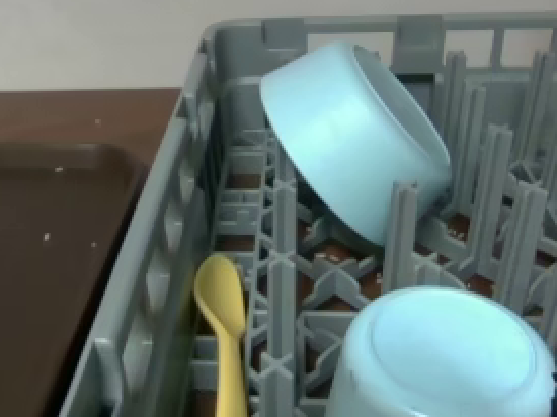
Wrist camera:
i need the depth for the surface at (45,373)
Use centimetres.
The depth is 31.6 centimetres.
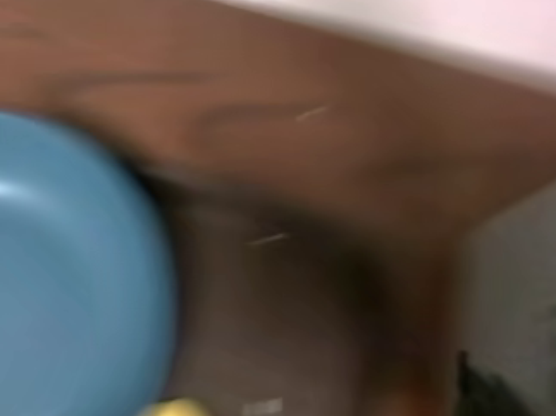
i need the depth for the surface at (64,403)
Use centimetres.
The depth is 26.1 centimetres.
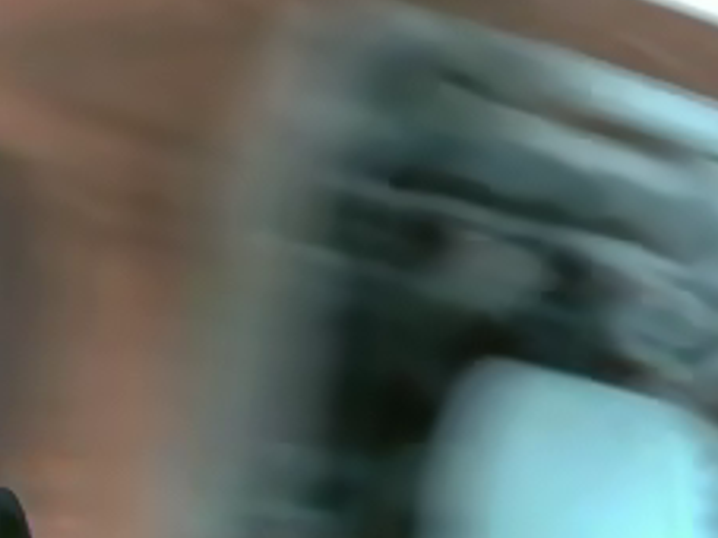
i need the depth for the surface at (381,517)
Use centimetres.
The depth is 31.3 centimetres.
